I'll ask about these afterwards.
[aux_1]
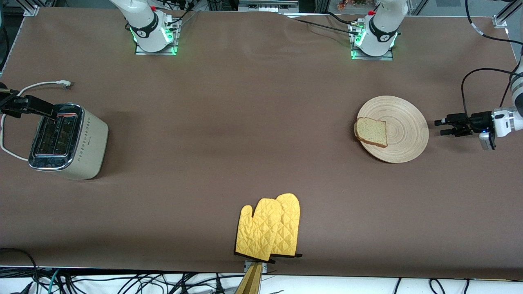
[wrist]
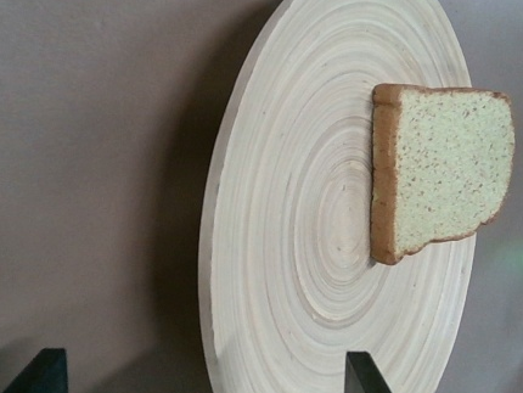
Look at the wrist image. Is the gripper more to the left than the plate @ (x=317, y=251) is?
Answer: Yes
